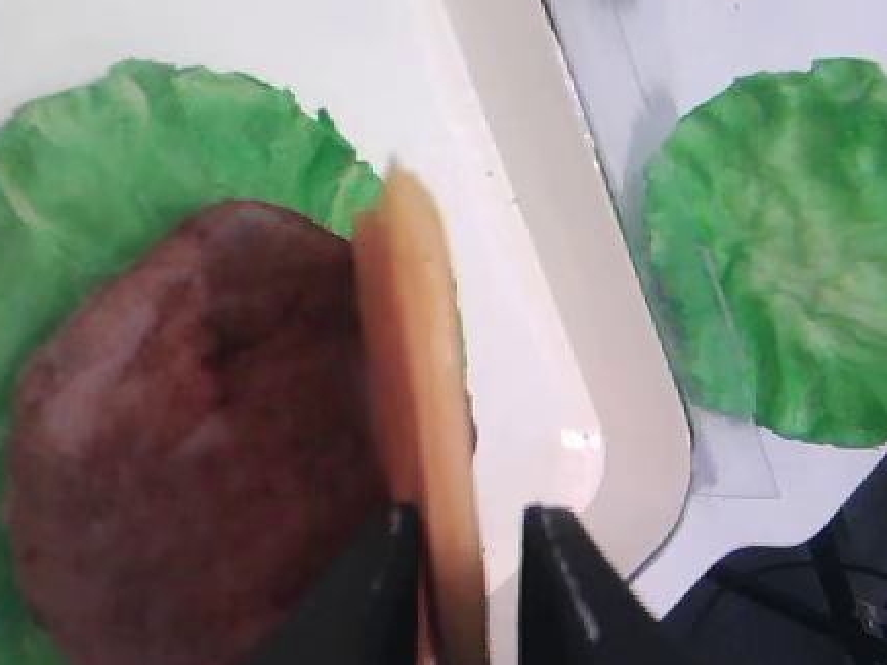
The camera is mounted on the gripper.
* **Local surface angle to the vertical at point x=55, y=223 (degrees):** 86 deg
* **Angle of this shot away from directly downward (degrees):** 39 deg
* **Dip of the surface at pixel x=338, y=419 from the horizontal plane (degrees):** 2 deg
